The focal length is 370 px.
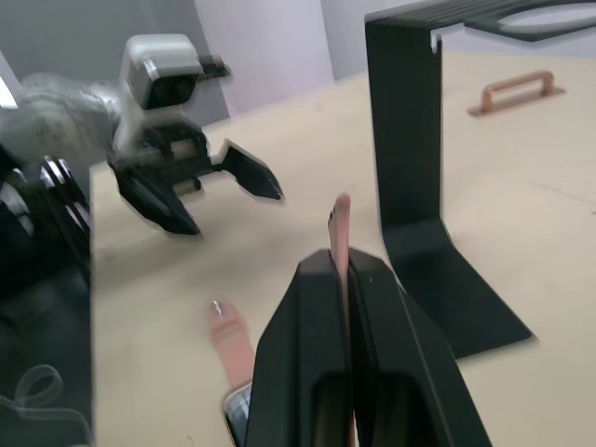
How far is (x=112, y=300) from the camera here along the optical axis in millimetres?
309

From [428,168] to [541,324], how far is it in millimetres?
121

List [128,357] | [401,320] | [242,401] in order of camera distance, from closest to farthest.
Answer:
[401,320], [242,401], [128,357]

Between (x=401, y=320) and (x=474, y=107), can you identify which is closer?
(x=401, y=320)

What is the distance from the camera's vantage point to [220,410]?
20.7 centimetres

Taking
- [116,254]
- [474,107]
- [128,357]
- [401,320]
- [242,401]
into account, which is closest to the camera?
[401,320]

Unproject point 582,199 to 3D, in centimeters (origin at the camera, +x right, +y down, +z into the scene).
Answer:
(23.5, -1.8, 30.1)

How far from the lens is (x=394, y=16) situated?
0.199 metres

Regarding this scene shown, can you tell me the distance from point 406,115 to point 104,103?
23.7cm

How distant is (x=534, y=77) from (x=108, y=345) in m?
0.574

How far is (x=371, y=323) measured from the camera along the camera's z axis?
6.4cm

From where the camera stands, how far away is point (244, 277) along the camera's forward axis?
30.0 cm

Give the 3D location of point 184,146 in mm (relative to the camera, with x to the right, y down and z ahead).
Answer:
(-86, -56, 274)

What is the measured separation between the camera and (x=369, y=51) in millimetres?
212

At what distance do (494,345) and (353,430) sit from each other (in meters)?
0.182

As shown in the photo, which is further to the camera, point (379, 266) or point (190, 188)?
point (190, 188)

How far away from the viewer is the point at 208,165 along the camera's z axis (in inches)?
11.47

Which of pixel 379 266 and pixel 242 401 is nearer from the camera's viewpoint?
pixel 379 266

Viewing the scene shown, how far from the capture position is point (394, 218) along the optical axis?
0.284 metres

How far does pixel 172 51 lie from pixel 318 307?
0.761 ft

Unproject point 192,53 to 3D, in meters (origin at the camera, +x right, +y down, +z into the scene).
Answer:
(-0.073, -0.115, 0.248)

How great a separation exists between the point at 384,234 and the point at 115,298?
0.755 ft

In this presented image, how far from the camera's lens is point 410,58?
0.214 meters
